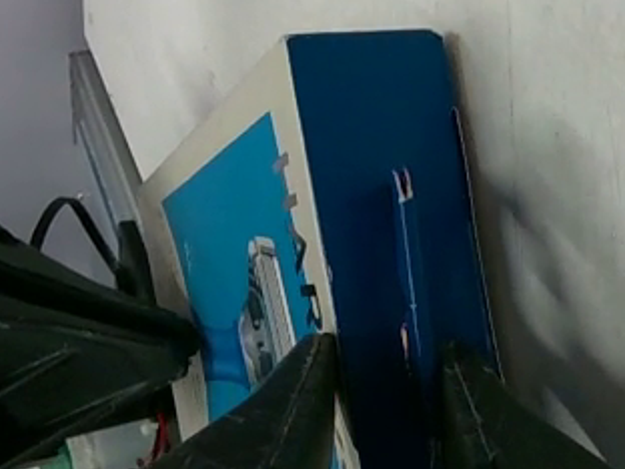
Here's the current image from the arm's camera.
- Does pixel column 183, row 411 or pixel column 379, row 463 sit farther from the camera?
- pixel column 183, row 411
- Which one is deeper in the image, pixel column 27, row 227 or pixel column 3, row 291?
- pixel column 27, row 227
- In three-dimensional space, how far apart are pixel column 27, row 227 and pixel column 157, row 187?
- roughly 48.8 cm
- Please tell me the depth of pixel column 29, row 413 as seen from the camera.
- roughly 27.3 cm
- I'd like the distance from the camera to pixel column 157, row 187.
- roughly 29.6 cm
